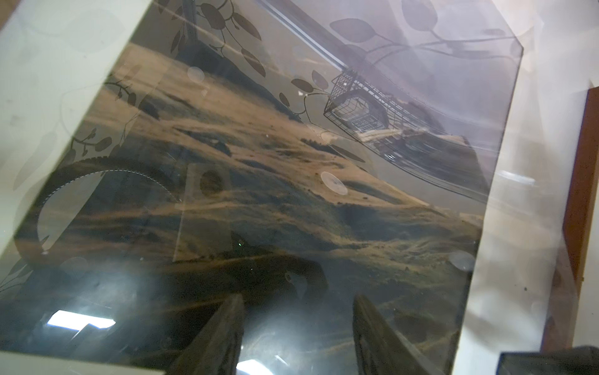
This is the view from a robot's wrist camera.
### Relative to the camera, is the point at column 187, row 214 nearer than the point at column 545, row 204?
Yes.

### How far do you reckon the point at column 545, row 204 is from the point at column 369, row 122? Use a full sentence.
Measured point to point, the point at column 545, row 204 and the point at column 369, row 122 are 240 mm apart.

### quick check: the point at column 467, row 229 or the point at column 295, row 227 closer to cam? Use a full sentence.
Between the point at column 467, row 229 and the point at column 295, row 227, the lens is nearest to the point at column 295, row 227.

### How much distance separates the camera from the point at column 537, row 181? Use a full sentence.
In this image, the depth of the point at column 537, row 181 is roughly 214 mm.

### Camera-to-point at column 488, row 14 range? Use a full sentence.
The camera depth at the point at column 488, row 14 is 183 mm.

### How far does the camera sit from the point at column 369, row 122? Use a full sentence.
The image puts the point at column 369, row 122 at a depth of 131 mm.

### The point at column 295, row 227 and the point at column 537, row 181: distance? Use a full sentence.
The Euclidean distance from the point at column 295, row 227 to the point at column 537, row 181 measures 269 mm.

